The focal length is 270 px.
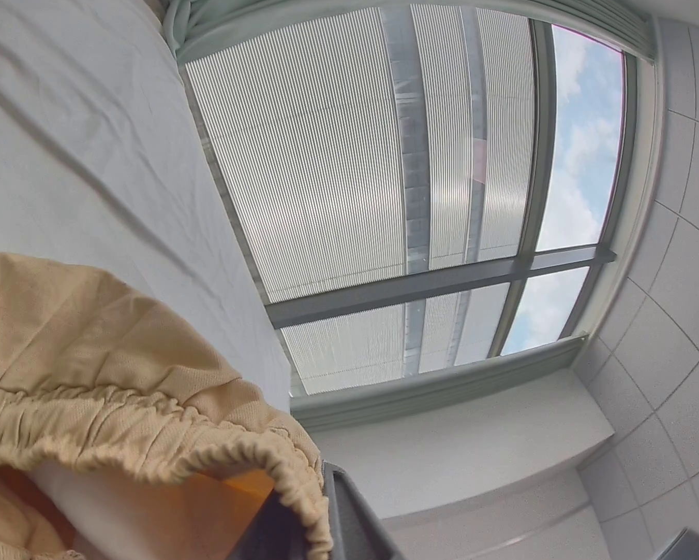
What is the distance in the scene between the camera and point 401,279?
1573 mm

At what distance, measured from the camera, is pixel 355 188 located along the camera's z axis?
4.062 ft

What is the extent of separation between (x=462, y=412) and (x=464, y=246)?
1.360m

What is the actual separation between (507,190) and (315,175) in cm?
103.8

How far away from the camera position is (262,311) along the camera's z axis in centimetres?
128.1

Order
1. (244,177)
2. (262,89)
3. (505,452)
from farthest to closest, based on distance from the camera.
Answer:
(505,452), (244,177), (262,89)

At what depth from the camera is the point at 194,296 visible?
24.18 inches

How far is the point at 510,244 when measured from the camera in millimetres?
1609

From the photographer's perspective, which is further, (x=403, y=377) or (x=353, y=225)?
(x=403, y=377)

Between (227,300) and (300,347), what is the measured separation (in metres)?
0.819

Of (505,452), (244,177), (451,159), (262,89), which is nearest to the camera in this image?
(262,89)

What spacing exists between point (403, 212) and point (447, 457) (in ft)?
5.708

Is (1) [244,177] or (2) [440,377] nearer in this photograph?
(1) [244,177]

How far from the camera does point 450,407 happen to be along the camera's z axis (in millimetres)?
2031

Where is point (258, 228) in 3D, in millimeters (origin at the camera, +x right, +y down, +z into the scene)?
(-423, -254, 1236)

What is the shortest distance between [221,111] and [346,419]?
6.747 feet

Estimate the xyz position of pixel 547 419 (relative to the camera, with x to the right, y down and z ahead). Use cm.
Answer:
(172.8, 108.2, 182.2)

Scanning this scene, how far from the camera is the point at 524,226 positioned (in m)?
1.545

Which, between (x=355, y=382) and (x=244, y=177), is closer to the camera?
(x=244, y=177)

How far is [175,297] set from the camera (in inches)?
20.67

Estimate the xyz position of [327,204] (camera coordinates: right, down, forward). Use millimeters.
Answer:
(-98, -353, 1254)

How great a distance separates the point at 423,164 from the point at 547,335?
1.955 meters

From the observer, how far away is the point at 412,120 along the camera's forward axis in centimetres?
111.0
